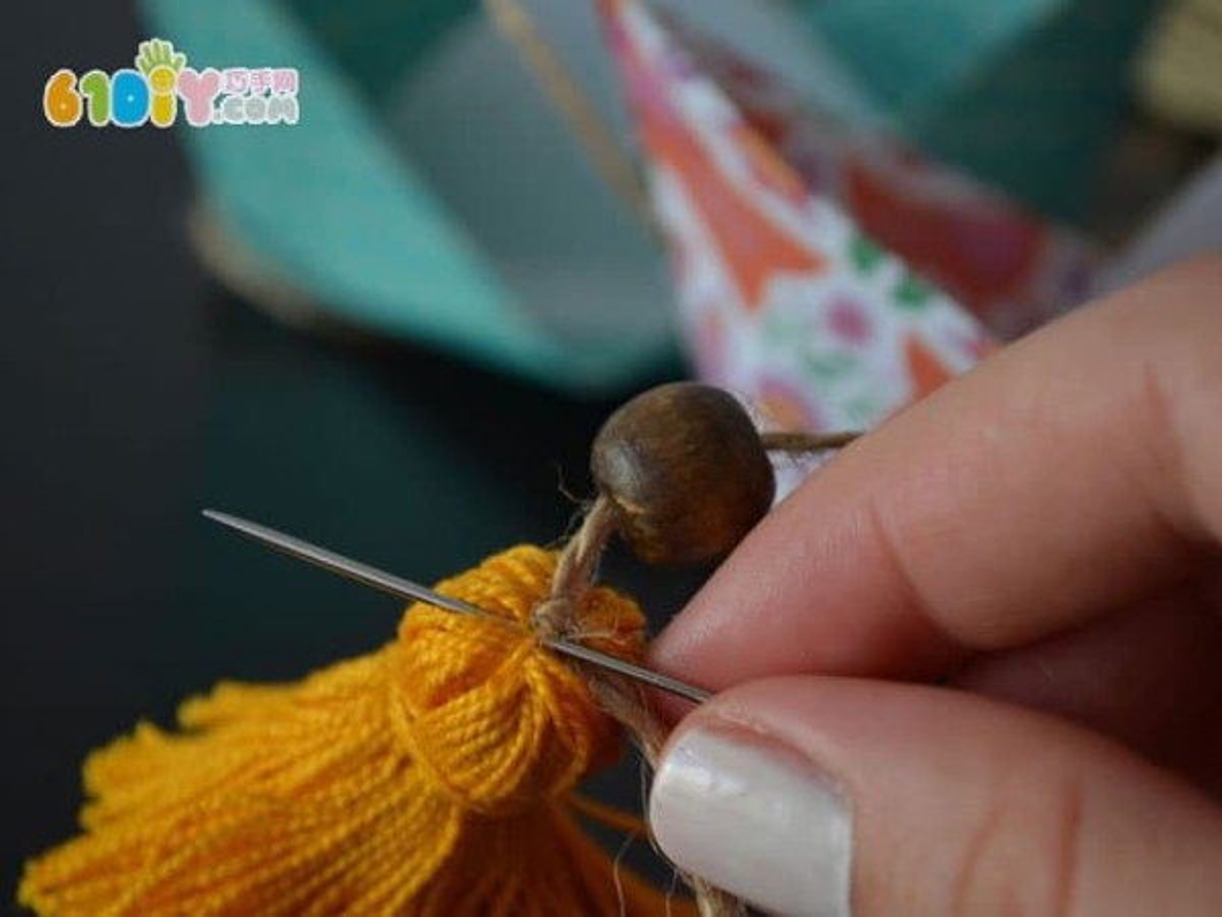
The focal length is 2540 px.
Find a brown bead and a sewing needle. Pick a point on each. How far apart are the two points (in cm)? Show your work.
Brown bead: at (683, 473), depth ≈ 16.8 cm
Sewing needle: at (440, 600), depth ≈ 16.8 cm
Difference across the image ≈ 1.8 cm
Depth difference = 16.8 - 16.8 = 0.0 cm
Distance = √(difference across the image² + depth difference²) = √(1.8² + 0.0²) = 1.8 cm
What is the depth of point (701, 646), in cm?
17.7
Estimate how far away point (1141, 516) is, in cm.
17.2
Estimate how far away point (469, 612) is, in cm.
16.8
